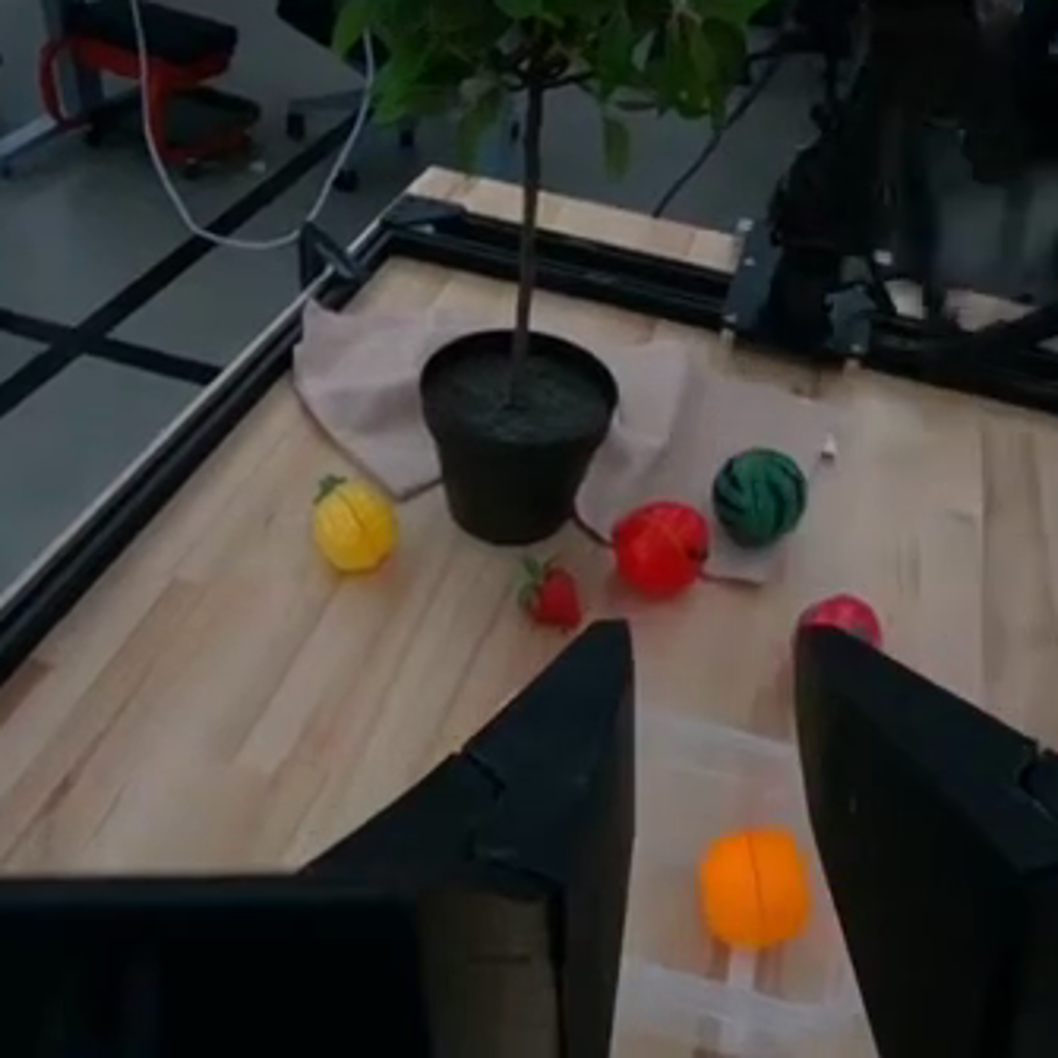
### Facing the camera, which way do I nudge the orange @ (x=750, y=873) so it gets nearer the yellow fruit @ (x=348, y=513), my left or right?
right

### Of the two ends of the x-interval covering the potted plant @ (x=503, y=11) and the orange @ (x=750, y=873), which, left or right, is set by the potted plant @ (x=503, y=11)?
left

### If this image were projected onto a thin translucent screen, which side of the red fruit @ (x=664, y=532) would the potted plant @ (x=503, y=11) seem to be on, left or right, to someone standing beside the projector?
left

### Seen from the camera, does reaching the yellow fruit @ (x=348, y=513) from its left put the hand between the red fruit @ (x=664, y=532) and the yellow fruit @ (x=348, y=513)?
no

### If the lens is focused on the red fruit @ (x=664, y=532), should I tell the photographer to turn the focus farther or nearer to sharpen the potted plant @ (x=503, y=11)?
nearer

